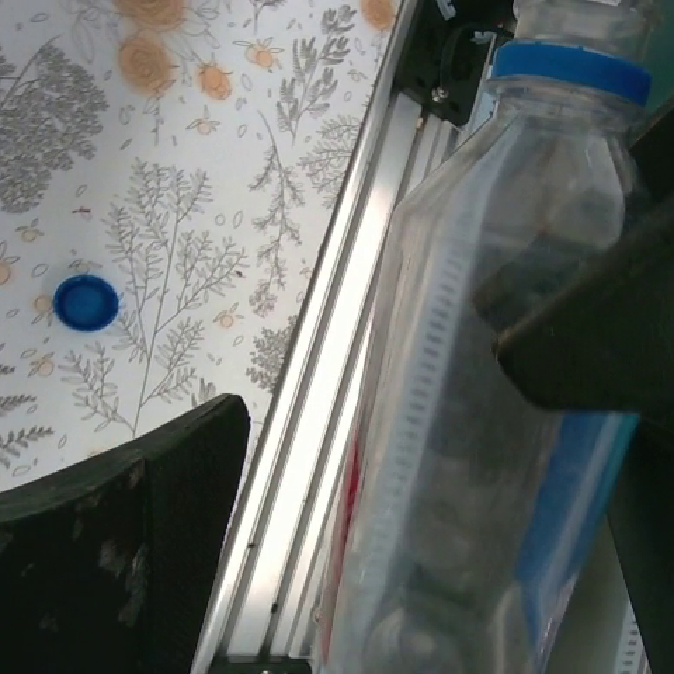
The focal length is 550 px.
tool tip to the blue bottle cap at (86, 301) (cm): 23.4
